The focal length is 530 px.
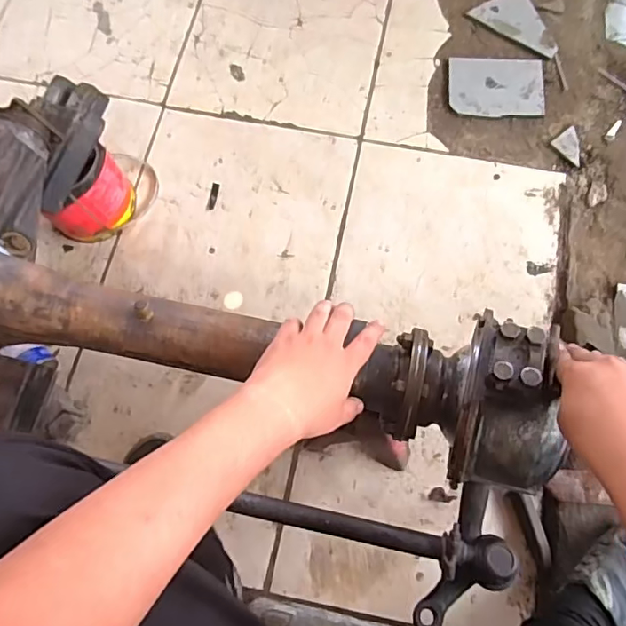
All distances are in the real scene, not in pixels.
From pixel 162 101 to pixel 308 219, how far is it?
1.234 ft

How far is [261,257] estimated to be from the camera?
0.956 m

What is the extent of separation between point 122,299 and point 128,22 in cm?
75.8

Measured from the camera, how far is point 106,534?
364mm

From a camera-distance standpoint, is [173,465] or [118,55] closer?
[173,465]

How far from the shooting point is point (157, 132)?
102.1 centimetres

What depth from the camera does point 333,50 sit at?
1034 millimetres

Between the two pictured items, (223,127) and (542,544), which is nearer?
(542,544)

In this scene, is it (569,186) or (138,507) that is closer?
(138,507)

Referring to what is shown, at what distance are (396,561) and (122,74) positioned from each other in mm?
1008

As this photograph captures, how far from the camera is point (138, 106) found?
3.380ft

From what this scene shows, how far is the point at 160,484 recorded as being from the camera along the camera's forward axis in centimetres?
38.8

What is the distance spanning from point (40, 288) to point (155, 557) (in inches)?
13.84

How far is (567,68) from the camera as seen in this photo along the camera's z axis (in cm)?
97.9

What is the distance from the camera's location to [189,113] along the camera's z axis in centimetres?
102.1

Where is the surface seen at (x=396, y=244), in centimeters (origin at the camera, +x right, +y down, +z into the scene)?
(15.2, -12.5, 94.3)

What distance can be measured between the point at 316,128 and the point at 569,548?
830 millimetres

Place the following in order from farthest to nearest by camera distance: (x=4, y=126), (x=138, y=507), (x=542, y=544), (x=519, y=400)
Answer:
(x=542, y=544)
(x=4, y=126)
(x=519, y=400)
(x=138, y=507)

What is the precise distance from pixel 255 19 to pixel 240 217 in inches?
16.85

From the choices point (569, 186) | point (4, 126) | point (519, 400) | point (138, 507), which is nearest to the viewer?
point (138, 507)

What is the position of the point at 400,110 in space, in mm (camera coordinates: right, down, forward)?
(169, -393, 997)

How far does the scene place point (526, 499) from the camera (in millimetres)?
796

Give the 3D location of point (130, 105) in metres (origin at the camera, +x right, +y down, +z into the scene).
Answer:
(-0.348, -0.402, 1.030)
